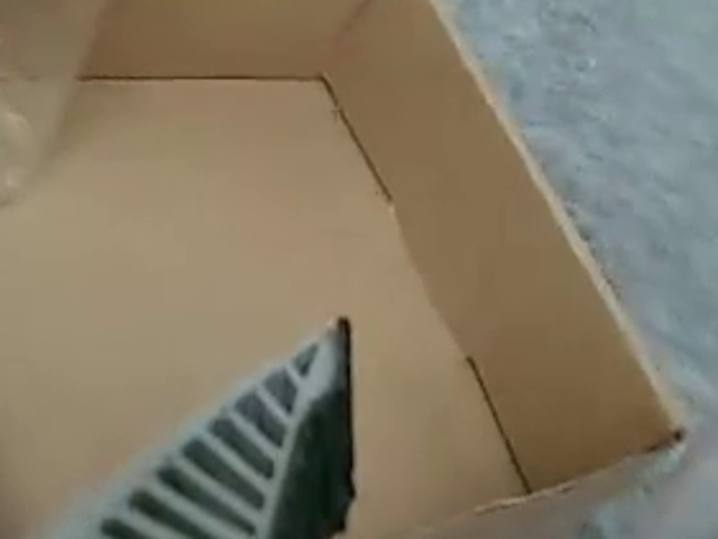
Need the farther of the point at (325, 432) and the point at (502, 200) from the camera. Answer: point at (502, 200)
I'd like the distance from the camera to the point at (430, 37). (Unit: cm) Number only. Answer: 35.3
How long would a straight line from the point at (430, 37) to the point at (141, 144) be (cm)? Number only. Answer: 9.2
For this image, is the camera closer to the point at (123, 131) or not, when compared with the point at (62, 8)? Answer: no
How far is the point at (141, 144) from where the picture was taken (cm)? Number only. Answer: 35.2
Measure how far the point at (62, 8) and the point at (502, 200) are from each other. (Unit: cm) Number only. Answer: 13.7
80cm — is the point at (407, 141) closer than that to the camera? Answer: yes
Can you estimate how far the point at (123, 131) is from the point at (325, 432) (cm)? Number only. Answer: 24.6
